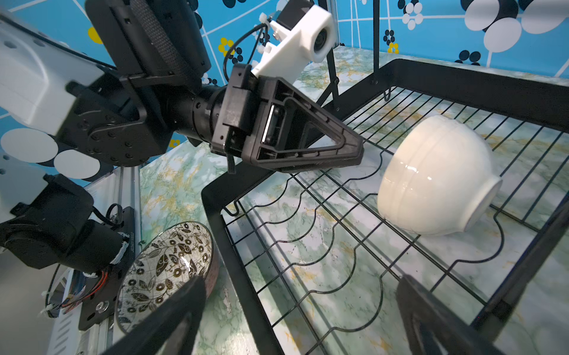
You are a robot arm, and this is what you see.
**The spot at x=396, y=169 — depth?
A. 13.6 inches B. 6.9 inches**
B

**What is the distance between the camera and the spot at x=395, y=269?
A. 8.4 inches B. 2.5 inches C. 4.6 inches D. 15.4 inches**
A

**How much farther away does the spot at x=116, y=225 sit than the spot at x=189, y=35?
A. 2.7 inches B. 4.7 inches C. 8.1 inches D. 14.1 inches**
C

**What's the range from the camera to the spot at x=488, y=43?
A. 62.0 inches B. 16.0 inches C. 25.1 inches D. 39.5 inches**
B

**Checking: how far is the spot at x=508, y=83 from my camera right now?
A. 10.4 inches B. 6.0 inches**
A

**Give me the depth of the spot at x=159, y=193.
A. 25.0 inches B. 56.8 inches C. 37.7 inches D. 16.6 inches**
D

